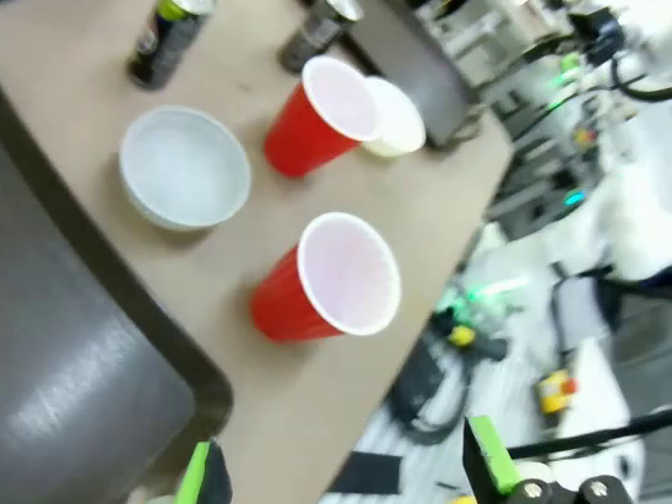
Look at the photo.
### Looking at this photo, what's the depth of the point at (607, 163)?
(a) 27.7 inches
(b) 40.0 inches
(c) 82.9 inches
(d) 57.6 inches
c

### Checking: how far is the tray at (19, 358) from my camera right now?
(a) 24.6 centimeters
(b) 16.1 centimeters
a

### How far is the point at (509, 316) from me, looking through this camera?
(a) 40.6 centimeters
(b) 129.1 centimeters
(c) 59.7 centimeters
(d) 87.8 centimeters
d

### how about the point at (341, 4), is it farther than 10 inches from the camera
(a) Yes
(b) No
a

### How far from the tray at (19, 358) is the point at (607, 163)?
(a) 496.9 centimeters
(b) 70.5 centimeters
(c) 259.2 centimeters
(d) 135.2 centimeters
c

